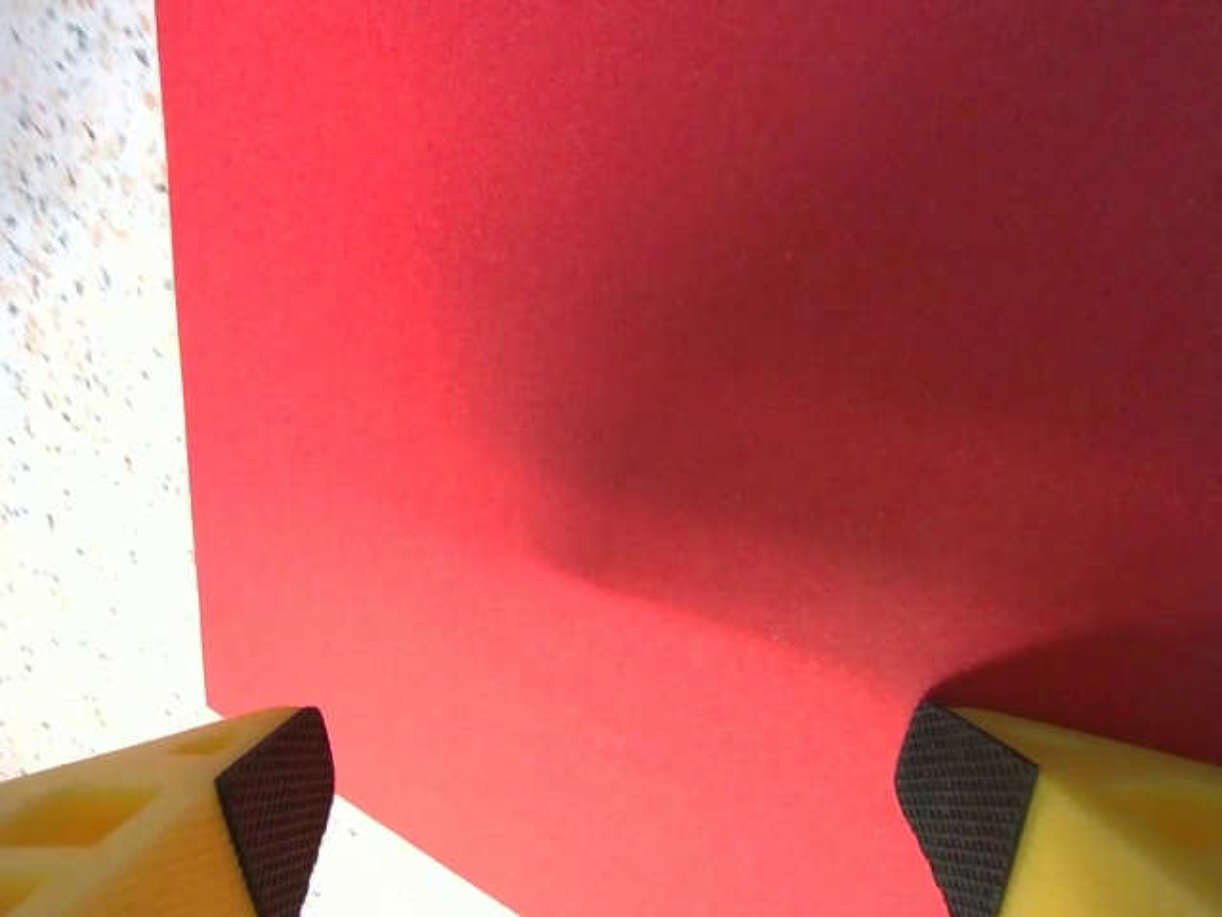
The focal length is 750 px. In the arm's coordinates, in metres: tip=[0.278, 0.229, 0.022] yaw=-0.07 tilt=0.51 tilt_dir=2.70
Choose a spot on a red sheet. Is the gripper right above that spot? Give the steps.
Red sheet: pixel (631, 383)
Where the gripper would land: (677, 679)
Offset right in the image ~ -0.006 m
Offset up in the image ~ 0.043 m
Image right, in the arm's axes = (cos(yaw), sin(yaw)) = (cos(-0.07), sin(-0.07)) = (0.998, -0.070)
Image up, in the arm's axes = (-sin(yaw), cos(yaw)) = (0.070, 0.998)
Move = offset right * image right + offset up * image up = -0.006 * (0.998, -0.070) + 0.043 * (0.070, 0.998) = (-0.003, 0.043) m
Target = tip + move = (0.278, 0.229) + (-0.003, 0.043) = (0.275, 0.272) m
Length of the move = sqrt((-0.003)**2 + 0.043**2) = 0.043 m
Lined up (within 0.02 m)? 0.043 >= 0.02, so no
